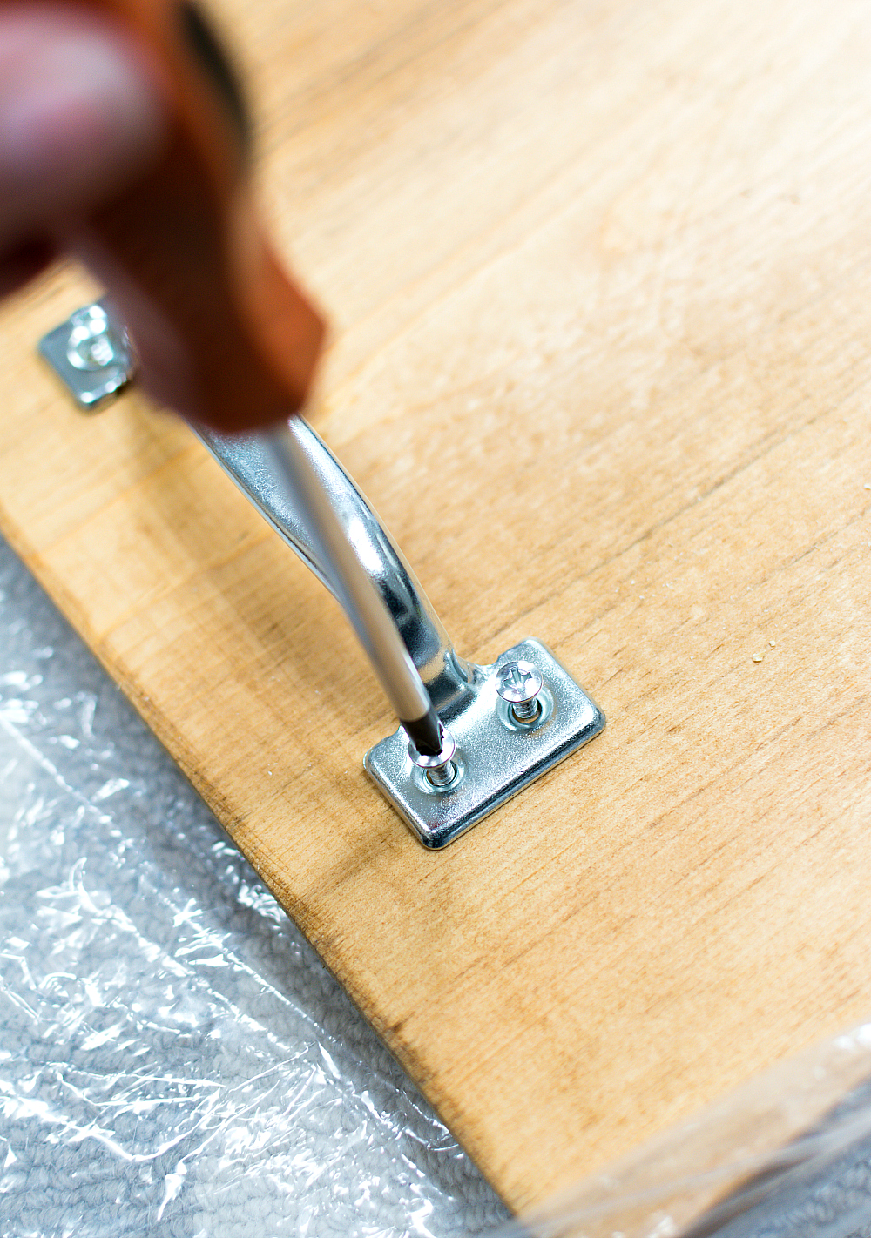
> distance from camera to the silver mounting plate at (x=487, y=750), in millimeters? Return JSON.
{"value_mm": 301}
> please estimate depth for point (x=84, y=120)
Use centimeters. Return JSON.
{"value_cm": 17.9}
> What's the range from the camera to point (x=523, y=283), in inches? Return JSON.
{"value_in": 13.8}
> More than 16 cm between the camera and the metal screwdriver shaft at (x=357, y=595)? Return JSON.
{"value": true}
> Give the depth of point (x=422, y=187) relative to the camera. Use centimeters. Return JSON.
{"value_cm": 36.7}
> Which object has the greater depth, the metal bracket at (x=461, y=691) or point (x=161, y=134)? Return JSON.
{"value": "metal bracket at (x=461, y=691)"}
